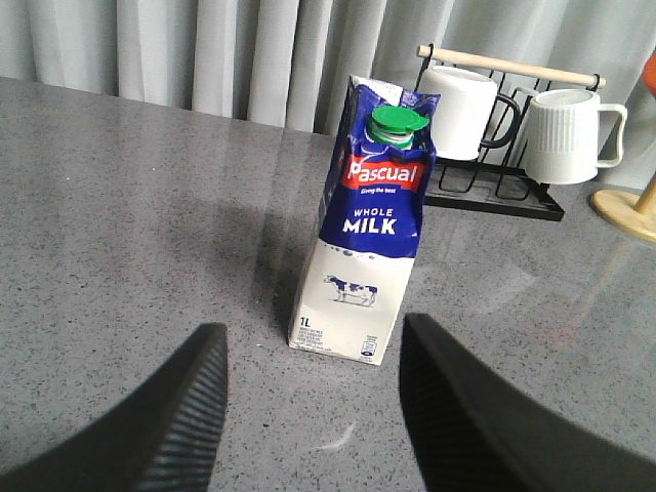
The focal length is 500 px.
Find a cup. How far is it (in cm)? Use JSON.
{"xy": [561, 156], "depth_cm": 61.3}
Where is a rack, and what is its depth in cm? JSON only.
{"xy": [490, 183], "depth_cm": 72.9}
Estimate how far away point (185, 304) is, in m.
0.41
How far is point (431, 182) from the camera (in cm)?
69.0
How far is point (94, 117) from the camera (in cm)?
66.6
